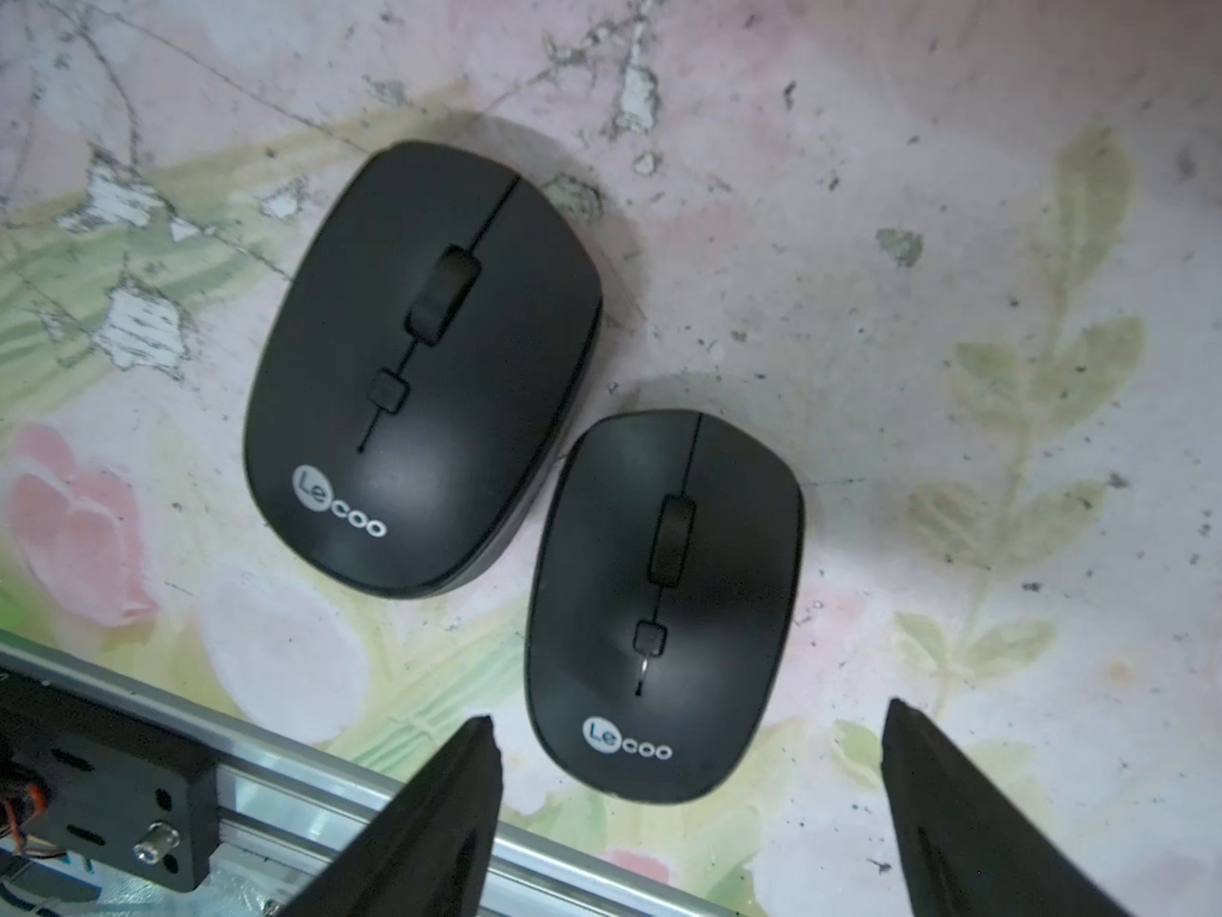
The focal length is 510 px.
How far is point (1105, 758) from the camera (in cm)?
13.8
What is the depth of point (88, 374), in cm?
13.8
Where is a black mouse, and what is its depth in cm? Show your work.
Location: (428, 348)
Edges: (332, 576), (506, 168)
Apparent size = √((506 - 332)² + (576 - 168)²) = 444 px
Actual size ≈ 8.6 cm
Distance = focal length × actual size / apparent size = 510 × 8.6 / 444 = 9.9 cm
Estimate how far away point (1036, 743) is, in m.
0.138
